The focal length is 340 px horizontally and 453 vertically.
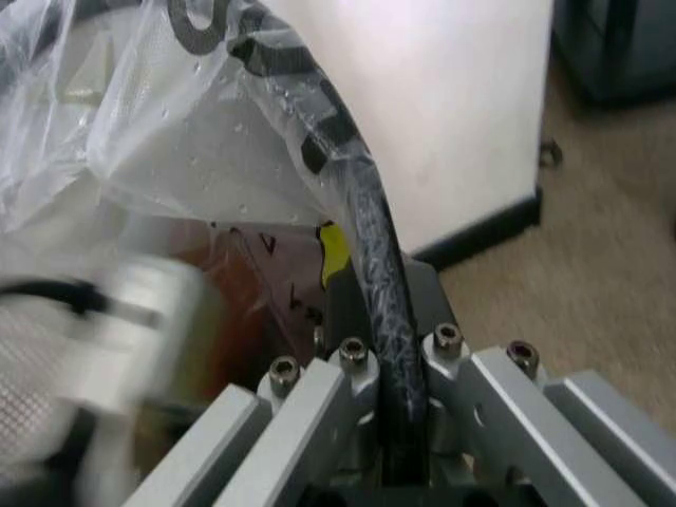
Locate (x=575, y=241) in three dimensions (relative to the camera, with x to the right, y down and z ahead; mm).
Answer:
(381, -18, 540)

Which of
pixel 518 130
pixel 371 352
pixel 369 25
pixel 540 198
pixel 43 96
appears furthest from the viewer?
pixel 540 198

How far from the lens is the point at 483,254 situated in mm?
573

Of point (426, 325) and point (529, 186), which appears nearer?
point (426, 325)

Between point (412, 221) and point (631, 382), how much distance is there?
1.004ft

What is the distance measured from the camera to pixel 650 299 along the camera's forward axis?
458 millimetres

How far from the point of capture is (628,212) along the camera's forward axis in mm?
539

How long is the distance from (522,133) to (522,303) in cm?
18.6

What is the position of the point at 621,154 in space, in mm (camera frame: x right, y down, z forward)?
(510, -136, 605)

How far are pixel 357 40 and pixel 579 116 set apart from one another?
55.8 centimetres

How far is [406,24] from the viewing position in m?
0.38

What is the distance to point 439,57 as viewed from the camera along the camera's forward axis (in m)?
0.40

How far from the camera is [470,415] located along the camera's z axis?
8.1 centimetres

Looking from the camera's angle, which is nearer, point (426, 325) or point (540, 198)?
point (426, 325)

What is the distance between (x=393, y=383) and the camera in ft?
0.29

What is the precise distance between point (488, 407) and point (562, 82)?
34.57 inches

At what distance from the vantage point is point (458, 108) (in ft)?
1.44

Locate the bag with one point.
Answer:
[201,137]
